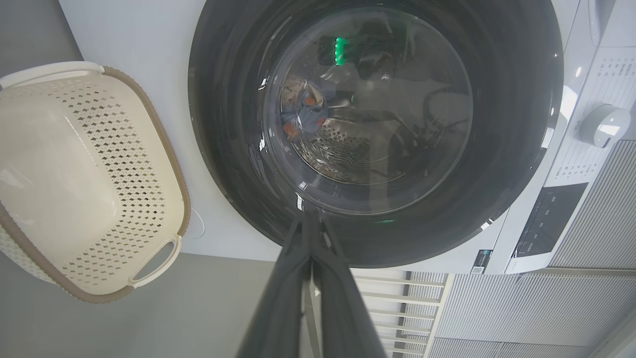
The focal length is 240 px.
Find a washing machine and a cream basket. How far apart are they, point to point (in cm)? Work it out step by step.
Washing machine: pixel (387, 112), depth: about 35.4 cm
Cream basket: pixel (96, 202), depth: about 41.7 cm
Offset across the image: about 51.4 cm
Depth offset = 41.7 - 35.4 = 6.3 cm
Total distance = sqrt(offset across the image^2 + depth offset^2) = sqrt(51.4^2 + 6.3^2) = 51.8 cm
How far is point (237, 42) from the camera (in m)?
0.297
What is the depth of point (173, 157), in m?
0.421
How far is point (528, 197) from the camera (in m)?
0.343
